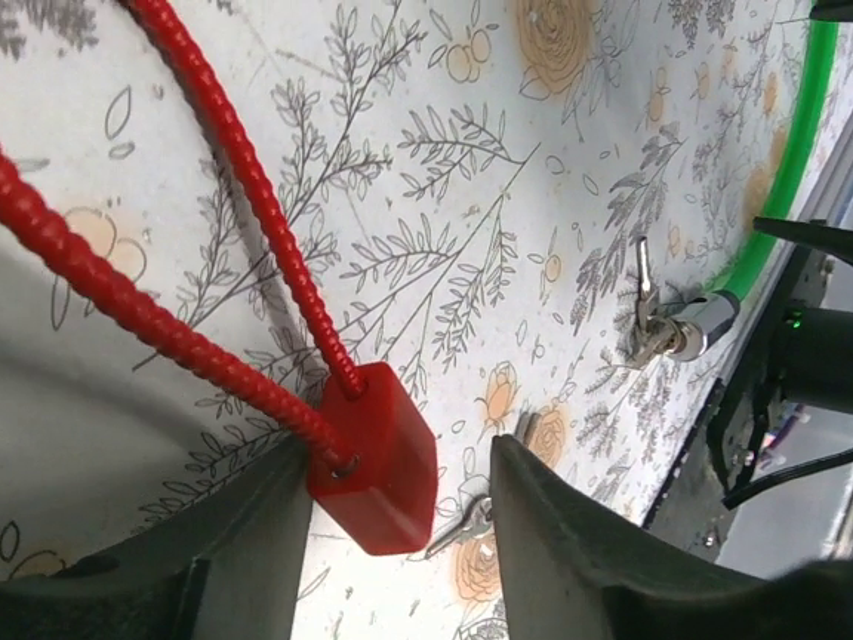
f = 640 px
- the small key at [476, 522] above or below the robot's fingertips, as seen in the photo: below
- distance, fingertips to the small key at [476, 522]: 7.2 centimetres
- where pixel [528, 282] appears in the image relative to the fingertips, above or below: above
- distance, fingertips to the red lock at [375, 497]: 1.6 centimetres
